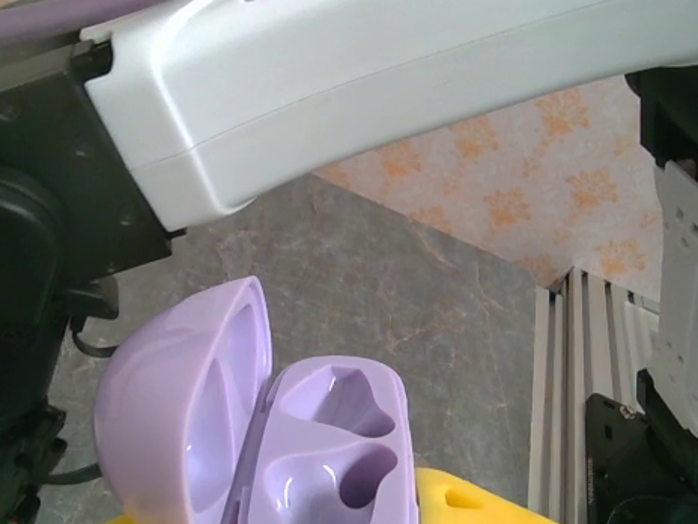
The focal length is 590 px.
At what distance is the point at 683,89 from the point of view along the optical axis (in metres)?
0.219

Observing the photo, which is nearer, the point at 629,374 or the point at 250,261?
the point at 250,261

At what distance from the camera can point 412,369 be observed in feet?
1.653

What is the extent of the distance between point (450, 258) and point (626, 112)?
0.230 meters

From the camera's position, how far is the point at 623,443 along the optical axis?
1.658 ft

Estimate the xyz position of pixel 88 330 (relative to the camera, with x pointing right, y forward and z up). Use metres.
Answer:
(-0.192, 0.424, -0.050)

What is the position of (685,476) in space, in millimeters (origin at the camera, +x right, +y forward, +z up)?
(222, 392, -142)

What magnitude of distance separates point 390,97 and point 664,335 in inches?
9.97

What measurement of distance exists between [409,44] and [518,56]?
0.101ft

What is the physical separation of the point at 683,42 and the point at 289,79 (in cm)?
10.7

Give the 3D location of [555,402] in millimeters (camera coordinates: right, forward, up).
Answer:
(186, 536, -127)

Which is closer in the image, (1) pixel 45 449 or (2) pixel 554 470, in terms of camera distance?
(1) pixel 45 449

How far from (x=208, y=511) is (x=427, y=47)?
12.6 cm

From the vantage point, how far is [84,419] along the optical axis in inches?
14.57

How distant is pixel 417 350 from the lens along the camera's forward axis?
52.4 centimetres

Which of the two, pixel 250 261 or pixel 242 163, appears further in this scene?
pixel 250 261

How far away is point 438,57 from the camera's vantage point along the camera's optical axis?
15.4cm

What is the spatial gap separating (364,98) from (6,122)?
86 millimetres

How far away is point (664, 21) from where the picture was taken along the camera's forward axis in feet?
0.525

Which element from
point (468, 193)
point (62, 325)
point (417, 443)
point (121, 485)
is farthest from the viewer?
point (468, 193)

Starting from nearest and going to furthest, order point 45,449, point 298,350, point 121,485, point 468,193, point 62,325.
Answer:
point 121,485, point 62,325, point 45,449, point 298,350, point 468,193

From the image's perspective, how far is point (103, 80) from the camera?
13.3 cm

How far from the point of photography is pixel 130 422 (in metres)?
0.060
